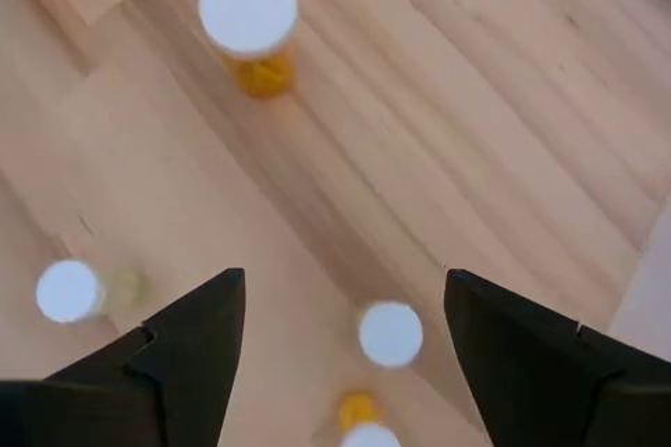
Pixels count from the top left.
> From the camera's view, which side of the small bottle at pixel (78, 297) should I push, left or right, to slide it away from the round white cap at pixel (248, 4)?
right
> If this image had been mistakenly mirrored left-to-right, on which side of the small bottle at pixel (78, 297) would the round white cap at pixel (248, 4) appear, left or right?
left
